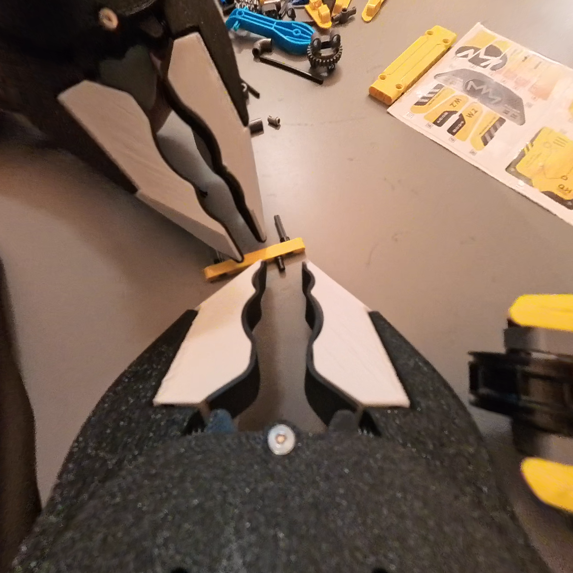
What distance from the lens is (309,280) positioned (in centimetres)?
12.5

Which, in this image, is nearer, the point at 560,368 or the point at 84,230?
the point at 560,368

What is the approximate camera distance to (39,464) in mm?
144

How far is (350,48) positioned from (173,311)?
27.4 centimetres

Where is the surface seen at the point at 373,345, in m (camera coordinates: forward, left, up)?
(0.080, -0.029, -0.020)

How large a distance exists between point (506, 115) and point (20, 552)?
42.5 centimetres

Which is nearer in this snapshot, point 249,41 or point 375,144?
point 375,144

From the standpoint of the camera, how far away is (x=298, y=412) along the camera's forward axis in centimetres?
14.4

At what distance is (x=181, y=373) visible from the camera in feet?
0.230

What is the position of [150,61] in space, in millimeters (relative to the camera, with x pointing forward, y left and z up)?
(123, 70, 115)

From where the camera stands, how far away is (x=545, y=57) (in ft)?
0.661

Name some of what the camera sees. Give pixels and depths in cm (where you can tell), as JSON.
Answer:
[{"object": "sticker sheet", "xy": [496, 118], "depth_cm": 19.0}, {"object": "long yellow panel", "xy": [412, 63], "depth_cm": 20.0}, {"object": "beam", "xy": [257, 257]}, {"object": "dark gear", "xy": [325, 55], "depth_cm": 19.8}, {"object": "black-and-yellow model", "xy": [533, 387], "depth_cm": 7.7}]

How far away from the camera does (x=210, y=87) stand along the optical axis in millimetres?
116

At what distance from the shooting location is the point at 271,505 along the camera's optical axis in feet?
0.141

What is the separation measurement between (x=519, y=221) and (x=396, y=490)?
0.204 meters

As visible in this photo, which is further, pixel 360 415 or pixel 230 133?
pixel 230 133

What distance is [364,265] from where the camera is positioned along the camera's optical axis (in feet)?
0.544

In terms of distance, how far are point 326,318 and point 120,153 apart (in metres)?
0.115
